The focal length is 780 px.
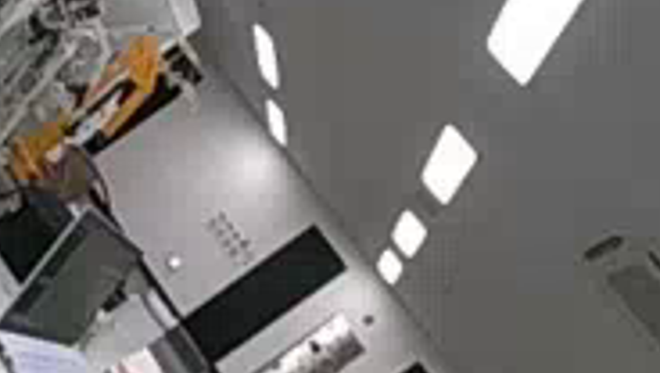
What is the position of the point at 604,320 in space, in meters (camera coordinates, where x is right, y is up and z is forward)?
(1.599, -0.807, 4.948)

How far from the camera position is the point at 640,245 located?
155.29 inches

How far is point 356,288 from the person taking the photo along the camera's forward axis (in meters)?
8.749

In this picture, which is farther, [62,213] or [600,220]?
[600,220]

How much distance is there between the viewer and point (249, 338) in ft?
27.603

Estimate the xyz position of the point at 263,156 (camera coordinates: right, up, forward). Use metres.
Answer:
(-0.751, 0.330, 8.513)

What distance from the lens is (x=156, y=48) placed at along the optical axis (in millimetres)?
6493

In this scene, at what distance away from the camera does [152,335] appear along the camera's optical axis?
5.018ft

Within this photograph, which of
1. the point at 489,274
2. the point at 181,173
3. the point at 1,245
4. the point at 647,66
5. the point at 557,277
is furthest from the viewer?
the point at 181,173

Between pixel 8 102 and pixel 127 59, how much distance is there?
4.234ft

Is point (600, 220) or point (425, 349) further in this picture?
point (425, 349)

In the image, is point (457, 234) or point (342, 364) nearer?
point (457, 234)

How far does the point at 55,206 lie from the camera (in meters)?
1.459

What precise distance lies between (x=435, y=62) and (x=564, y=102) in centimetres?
102.3

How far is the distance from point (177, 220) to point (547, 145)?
16.310 feet

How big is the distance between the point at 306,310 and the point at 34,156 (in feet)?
11.680

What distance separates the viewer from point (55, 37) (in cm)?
440.6

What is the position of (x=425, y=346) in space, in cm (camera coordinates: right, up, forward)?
(100.7, -177.5, 888.7)

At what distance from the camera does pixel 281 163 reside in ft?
28.072

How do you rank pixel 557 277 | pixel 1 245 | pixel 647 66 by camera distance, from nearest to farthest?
1. pixel 1 245
2. pixel 647 66
3. pixel 557 277

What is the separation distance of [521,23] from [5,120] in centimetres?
361.0

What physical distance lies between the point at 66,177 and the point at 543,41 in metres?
2.763

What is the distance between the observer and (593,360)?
5495mm
